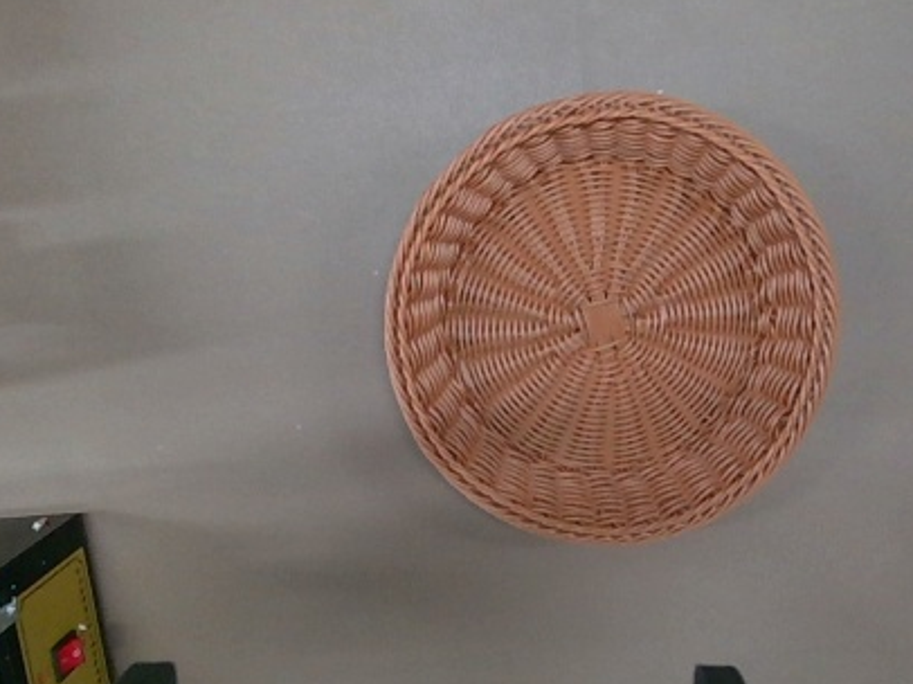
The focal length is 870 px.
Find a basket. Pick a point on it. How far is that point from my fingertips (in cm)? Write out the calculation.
Where the fingertips would meet: pixel (442, 678), depth ≈ 16.3 cm
Basket: pixel (615, 286), depth ≈ 59.8 cm
Forward = object depth − fingertip depth = 59.8 − 16.3 = 43.5 cm
Right of the fingertips ≈ 8.6 cm
Down from the fingertips ≈ -12.9 cm
Total distance = √(forward² + right² + down²) = √(43.5² + 8.6² + (-12.9)²) = 46.2 cm
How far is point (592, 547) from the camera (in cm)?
64.9
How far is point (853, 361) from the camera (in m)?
0.621
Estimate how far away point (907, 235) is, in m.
0.603
